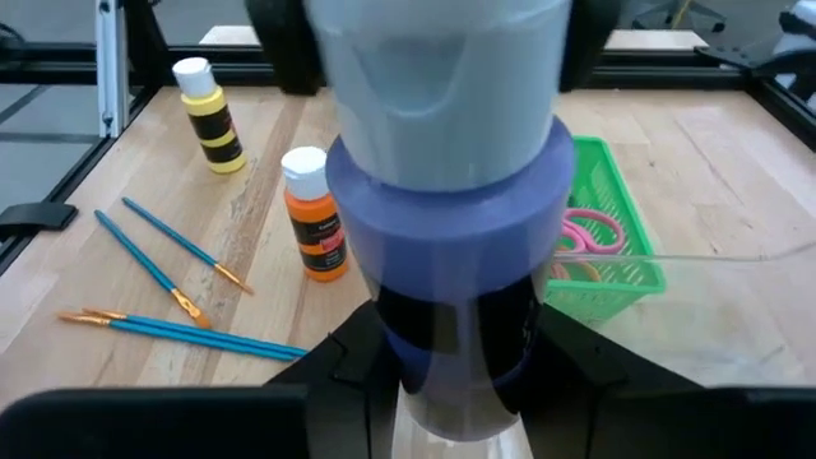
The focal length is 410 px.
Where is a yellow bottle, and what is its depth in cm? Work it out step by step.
Pixel: (202, 93)
Opposite edges: (189, 57), (228, 172)
Apparent size = sqrt((228 - 189)**2 + (172 - 57)**2) = 121 px
Physical size ~ 10.1 cm
Distance from the camera = focal length * physical size / apparent size = 410 * 10.1 / 121 = 34.2 cm
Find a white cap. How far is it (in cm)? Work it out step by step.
Pixel: (304, 160)
Opposite edges: (302, 147), (306, 199)
Apparent size = sqrt((306 - 302)**2 + (199 - 147)**2) = 52 px
Physical size ~ 3.2 cm
Distance from the camera = focal length * physical size / apparent size = 410 * 3.2 / 52 = 25.2 cm
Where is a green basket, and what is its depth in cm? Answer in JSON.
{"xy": [588, 300], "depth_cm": 25.3}
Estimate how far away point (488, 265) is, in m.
0.05
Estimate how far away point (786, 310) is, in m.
0.29
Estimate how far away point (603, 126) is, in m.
0.45
